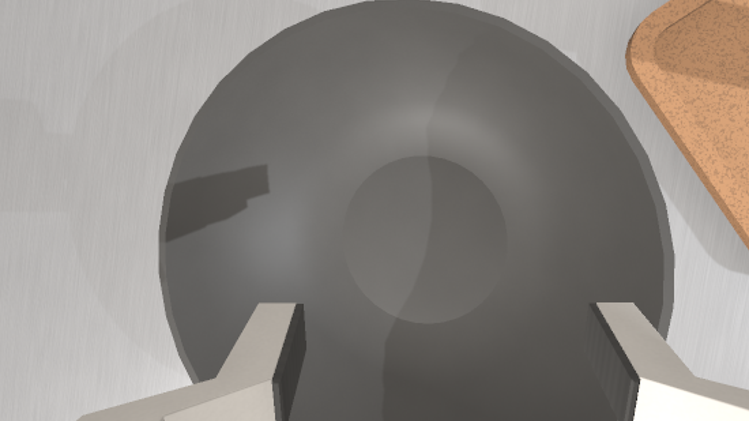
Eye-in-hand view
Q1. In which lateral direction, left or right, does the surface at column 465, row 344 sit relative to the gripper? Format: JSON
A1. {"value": "right"}

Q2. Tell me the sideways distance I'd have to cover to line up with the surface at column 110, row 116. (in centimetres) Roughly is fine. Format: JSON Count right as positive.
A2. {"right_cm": -16}

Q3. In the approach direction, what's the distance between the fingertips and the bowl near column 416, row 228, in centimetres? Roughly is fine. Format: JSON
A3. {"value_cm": 11}

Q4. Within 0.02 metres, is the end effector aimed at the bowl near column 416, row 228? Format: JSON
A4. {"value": false}

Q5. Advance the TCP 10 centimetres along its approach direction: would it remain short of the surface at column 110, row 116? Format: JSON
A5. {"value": true}

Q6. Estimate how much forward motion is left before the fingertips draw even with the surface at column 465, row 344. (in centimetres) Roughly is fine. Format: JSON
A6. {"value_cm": 9}

